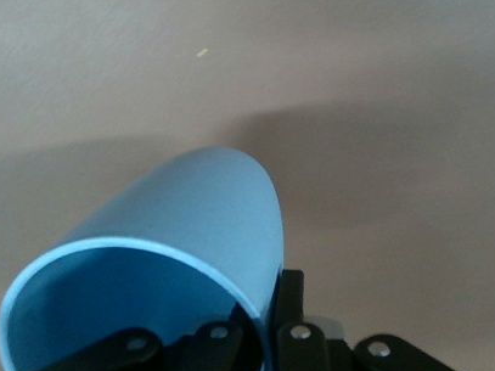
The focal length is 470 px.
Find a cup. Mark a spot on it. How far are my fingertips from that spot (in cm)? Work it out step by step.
Where the fingertips would meet: at (273, 316), depth ≈ 16.4 cm
Cup: at (184, 247), depth ≈ 11.6 cm
Forward = object depth − fingertip depth = 11.6 − 16.4 = -4.8 cm
Right of the fingertips ≈ -1.9 cm
Down from the fingertips ≈ -3.5 cm
Total distance = √(forward² + right² + down²) = √((-4.8)² + (-1.9)² + (-3.5)²) = 6.2 cm
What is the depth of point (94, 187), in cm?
28.0
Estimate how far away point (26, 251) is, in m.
0.284
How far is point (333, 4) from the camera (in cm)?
27.2
